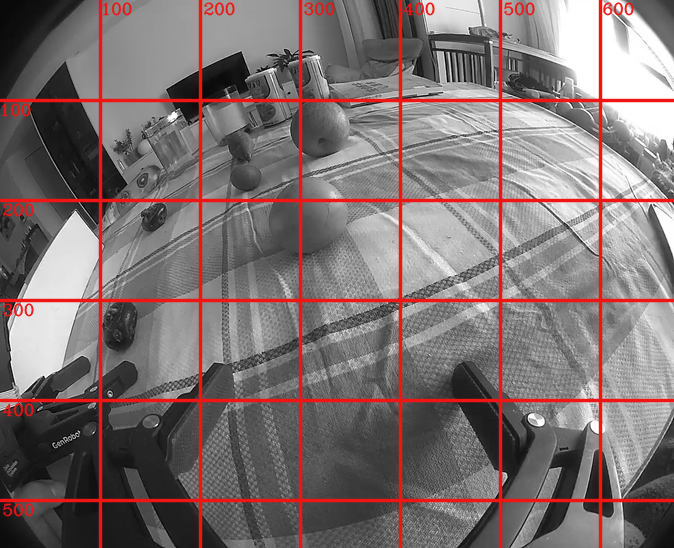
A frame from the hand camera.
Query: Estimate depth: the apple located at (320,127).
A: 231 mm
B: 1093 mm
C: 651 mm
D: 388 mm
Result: A
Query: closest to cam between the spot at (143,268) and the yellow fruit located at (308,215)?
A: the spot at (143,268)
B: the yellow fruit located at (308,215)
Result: B
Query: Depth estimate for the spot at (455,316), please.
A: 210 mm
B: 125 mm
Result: B
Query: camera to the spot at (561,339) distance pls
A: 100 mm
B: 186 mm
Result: A
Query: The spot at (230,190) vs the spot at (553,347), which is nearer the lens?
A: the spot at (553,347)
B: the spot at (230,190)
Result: A
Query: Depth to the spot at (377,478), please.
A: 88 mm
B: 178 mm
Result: A
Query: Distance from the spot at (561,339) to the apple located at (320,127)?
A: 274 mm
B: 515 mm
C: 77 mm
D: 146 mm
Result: A
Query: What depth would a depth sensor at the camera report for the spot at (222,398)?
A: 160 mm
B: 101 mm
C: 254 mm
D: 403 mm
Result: B
